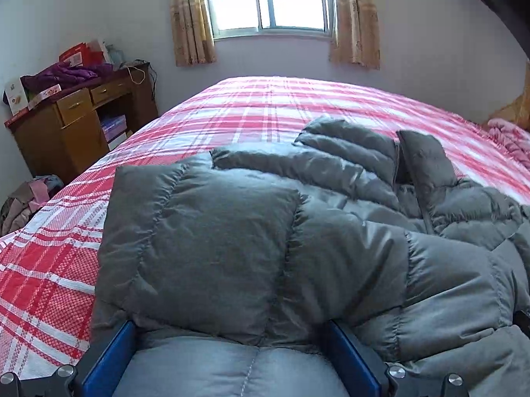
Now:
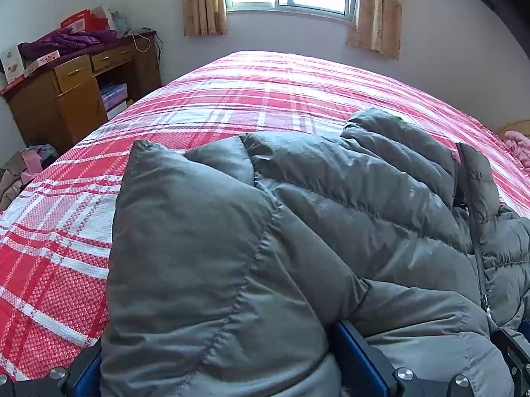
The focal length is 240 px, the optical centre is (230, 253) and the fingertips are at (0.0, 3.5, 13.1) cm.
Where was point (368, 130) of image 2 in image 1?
[314, 133]
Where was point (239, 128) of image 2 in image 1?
[217, 147]
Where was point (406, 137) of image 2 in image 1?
[347, 134]
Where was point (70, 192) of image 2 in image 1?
[87, 203]
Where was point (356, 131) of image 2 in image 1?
[304, 136]
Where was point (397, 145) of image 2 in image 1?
[337, 141]
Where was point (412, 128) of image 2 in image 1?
[355, 126]
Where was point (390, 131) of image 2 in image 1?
[333, 132]
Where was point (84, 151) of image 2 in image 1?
[95, 173]
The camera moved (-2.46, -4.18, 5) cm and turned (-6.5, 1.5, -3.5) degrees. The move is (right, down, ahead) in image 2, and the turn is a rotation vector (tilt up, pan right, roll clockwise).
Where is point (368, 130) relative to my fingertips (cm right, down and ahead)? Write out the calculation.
Match in image 1: (314, 133)
Lens distortion: too large to triangulate
Depth by eye ≈ 16.0 cm
Right of the camera ≈ 11.9 cm
Down from the camera ≈ -10.6 cm
Offset = (right, down, depth) - fingertips = (11.9, -10.6, 16.0) - (0.0, 3.5, 13.1) = (11.9, -14.1, 2.9) cm
Between the fingers? no
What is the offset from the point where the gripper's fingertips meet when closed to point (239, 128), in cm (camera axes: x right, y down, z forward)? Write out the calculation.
Match in image 1: (217, 147)
Lens distortion: too large to triangulate
Depth by eye ≈ 22.1 cm
Right of the camera ≈ 1.0 cm
Down from the camera ≈ -12.7 cm
Offset = (right, down, depth) - fingertips = (1.0, -12.7, 22.1) - (0.0, 3.5, 13.1) = (1.0, -16.2, 9.0) cm
Between the fingers? no
